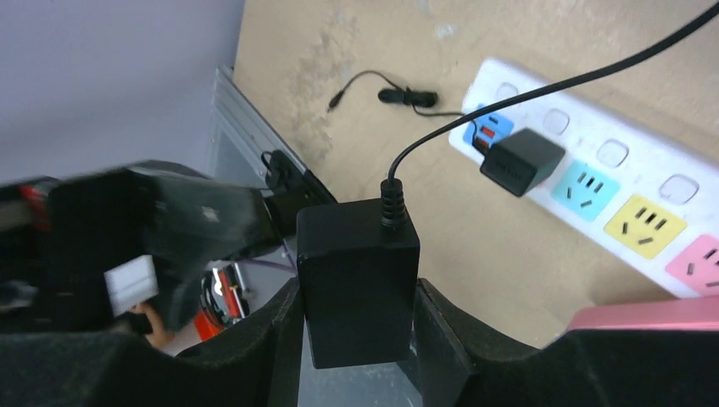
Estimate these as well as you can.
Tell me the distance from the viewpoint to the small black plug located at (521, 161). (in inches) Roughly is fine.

9 inches.

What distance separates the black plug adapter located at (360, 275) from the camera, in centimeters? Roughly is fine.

13 centimeters.

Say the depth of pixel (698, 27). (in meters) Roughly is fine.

0.22 meters.

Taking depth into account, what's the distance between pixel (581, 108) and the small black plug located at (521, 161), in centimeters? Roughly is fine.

6 centimeters.

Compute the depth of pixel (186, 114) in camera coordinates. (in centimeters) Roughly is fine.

64 centimeters.

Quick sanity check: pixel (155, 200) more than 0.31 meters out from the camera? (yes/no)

No.

